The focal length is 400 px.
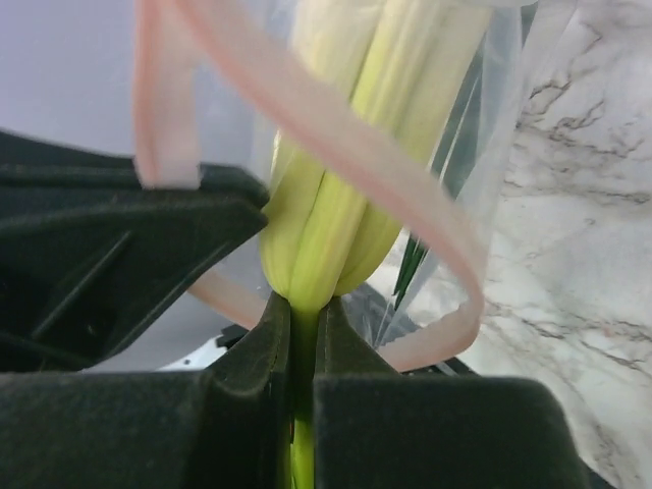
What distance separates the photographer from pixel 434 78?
0.122 m

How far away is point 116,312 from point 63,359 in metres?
0.022

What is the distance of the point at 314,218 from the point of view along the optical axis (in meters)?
0.116

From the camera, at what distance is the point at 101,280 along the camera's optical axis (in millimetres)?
117

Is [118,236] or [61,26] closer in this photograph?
[118,236]

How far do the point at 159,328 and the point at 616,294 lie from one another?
647 millimetres

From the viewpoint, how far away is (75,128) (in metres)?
0.499

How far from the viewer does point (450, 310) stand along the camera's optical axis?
0.346 meters

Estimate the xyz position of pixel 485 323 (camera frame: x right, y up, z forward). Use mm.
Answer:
(124, -61, 316)

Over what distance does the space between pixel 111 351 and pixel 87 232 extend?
0.149ft

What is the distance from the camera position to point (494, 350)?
1.022 feet

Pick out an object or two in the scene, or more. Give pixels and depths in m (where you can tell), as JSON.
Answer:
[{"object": "pink strip", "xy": [336, 132]}, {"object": "vegetable", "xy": [334, 226], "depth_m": 0.115}]

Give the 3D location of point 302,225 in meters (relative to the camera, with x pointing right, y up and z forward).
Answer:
(-0.008, 0.006, 0.119)

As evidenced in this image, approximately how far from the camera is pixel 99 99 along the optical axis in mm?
499

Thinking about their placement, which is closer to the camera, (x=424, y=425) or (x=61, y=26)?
(x=424, y=425)

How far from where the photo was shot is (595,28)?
0.741 ft

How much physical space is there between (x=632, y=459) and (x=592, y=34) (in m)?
0.252
